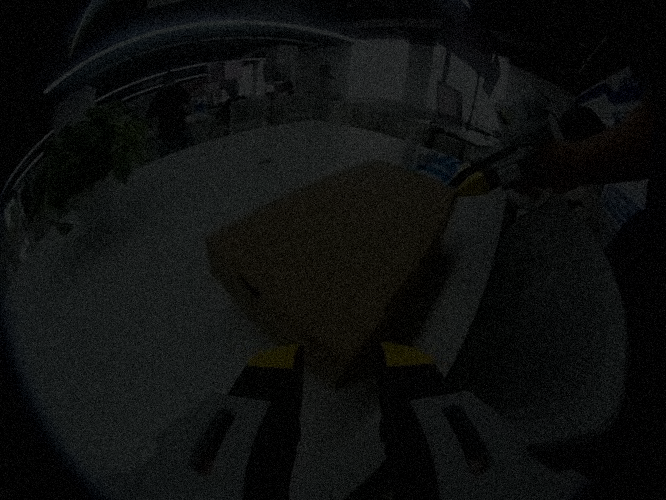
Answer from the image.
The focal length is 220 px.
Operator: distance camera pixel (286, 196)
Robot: Approximately 22.7 cm.
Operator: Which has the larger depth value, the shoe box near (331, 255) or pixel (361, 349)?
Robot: The shoe box near (331, 255).
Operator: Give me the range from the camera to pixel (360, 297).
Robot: Approximately 14.4 cm.
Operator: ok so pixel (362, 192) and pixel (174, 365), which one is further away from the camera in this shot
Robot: Pixel (362, 192).
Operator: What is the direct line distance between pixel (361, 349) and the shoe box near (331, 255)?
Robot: Approximately 7.5 cm.
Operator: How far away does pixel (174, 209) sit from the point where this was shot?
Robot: Approximately 36.2 cm.
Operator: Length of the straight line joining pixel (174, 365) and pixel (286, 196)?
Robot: Approximately 22.1 cm.
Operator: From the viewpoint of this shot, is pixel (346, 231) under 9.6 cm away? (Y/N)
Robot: N.
